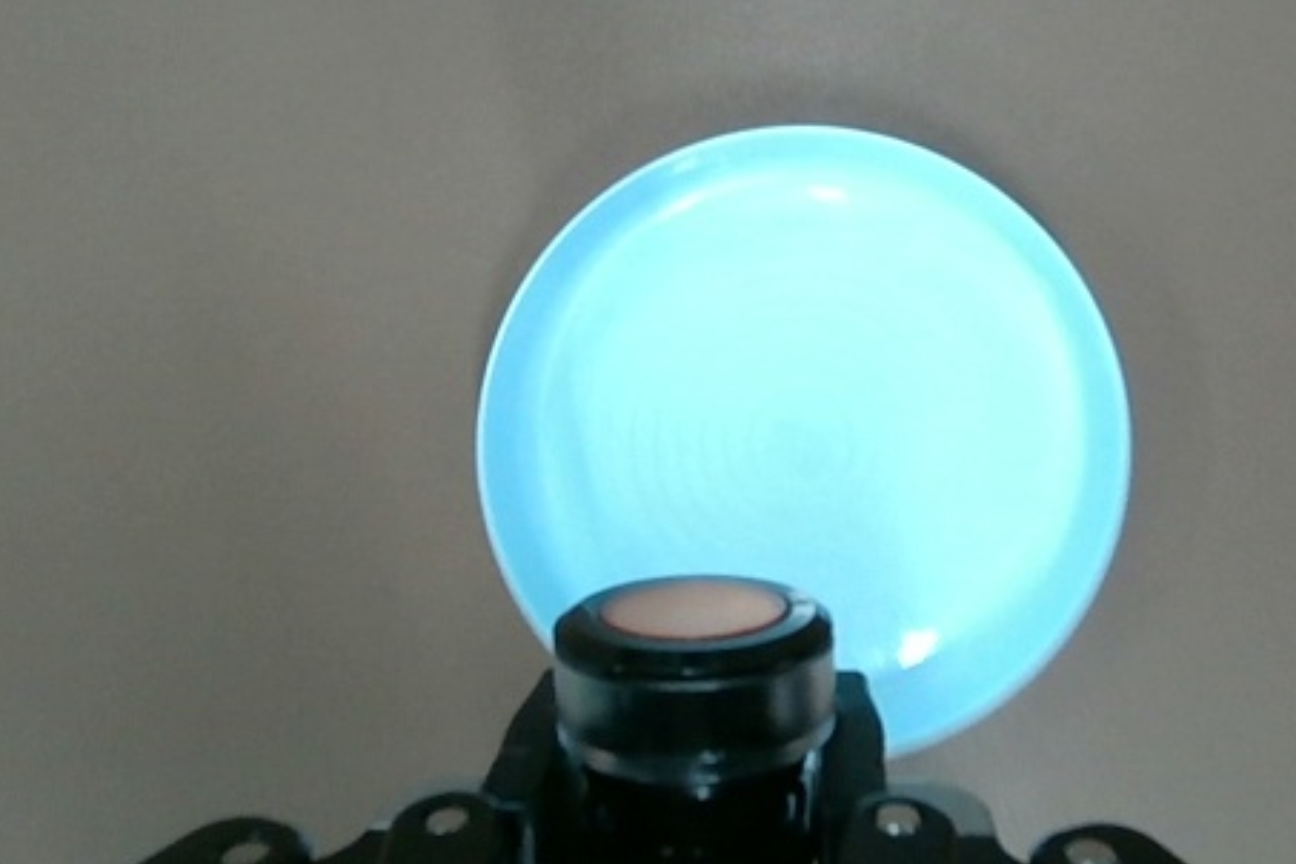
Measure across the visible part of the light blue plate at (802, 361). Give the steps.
Real size ≈ 18.5 cm
Edge pixels: (504, 323), (1118, 514)
Size in the image = √((1118 − 504)² + (514 − 323)²) = 643 px
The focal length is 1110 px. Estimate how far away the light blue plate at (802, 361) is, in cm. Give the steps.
Depth = focal length × real size ÷ size in the image = 1110 × 18.5 ÷ 643 = 31.9 cm
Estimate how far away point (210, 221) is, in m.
0.327
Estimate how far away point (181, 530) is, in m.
0.339
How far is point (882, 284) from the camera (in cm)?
32.4
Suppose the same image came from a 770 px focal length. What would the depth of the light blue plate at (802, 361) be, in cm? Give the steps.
Depth = focal length × real size ÷ size in the image = 770 × 18.5 ÷ 643 = 22.2 cm
